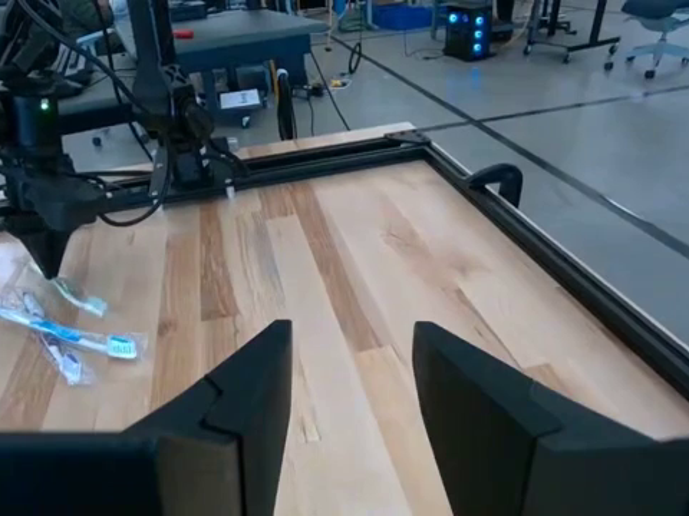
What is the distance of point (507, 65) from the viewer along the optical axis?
440.6cm

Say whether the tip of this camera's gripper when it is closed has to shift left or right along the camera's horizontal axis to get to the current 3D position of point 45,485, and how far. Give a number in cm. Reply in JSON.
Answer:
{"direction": "left", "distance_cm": 2.5}

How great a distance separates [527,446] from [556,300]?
1.441 feet

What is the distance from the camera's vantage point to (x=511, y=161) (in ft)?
8.89

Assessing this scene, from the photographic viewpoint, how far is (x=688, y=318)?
1.64m

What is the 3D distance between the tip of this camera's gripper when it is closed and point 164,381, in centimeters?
33.6

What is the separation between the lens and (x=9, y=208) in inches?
17.49

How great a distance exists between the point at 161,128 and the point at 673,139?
3.15 m

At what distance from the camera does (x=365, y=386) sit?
1.259 ft

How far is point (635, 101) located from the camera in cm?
341.0

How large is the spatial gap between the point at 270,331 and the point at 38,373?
414 millimetres

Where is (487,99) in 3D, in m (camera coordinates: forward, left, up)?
(3.635, -1.080, 1.211)

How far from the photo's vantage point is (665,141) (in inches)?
111.68

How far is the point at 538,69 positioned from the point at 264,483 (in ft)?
15.69

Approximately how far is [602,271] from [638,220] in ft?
1.61

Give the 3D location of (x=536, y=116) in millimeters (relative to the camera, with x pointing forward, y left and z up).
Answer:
(3273, -1298, 965)

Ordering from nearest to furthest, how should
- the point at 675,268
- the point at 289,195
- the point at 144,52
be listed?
1. the point at 144,52
2. the point at 289,195
3. the point at 675,268

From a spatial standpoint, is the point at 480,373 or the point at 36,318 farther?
the point at 36,318

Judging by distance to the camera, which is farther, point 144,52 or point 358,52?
point 358,52

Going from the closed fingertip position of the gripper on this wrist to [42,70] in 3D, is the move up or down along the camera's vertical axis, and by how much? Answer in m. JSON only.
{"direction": "up", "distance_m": 0.197}

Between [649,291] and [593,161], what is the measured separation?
3.764ft

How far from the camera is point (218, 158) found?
681 mm

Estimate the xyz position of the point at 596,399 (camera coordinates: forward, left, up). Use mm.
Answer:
(367, -190, -107)

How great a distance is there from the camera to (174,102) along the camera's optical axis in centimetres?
57.8

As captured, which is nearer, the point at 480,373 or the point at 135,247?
the point at 480,373

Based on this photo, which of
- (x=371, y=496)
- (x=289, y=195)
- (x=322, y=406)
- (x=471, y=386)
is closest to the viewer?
(x=471, y=386)

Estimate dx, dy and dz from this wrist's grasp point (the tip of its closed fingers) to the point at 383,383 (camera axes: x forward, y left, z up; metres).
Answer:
(0.276, -0.030, -0.084)
